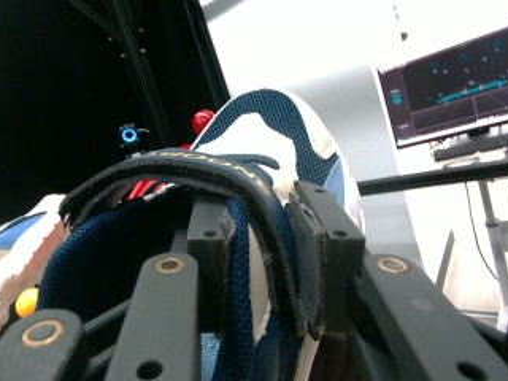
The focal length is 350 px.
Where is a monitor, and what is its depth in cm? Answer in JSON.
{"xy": [478, 75], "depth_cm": 131.3}
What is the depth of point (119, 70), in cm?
149.9
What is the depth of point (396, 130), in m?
1.496
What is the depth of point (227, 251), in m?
0.078
